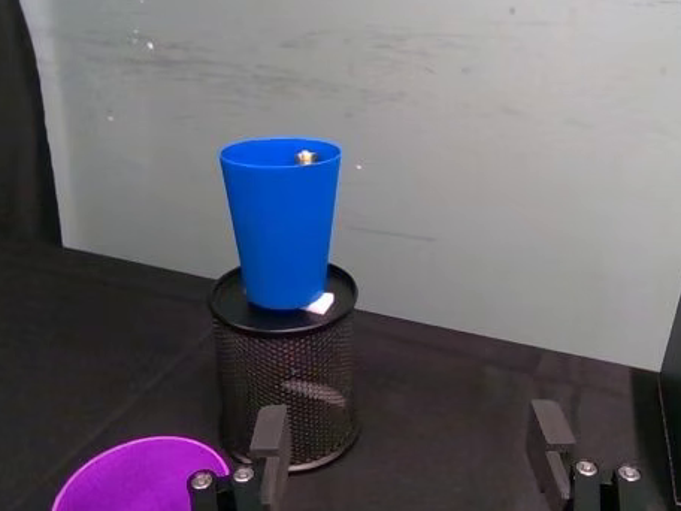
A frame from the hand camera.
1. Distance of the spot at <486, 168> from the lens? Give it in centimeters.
About 72.7 centimetres
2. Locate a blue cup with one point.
<283, 221>
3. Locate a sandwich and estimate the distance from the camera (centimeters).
No sandwich visible
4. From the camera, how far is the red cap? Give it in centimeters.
Not in the image
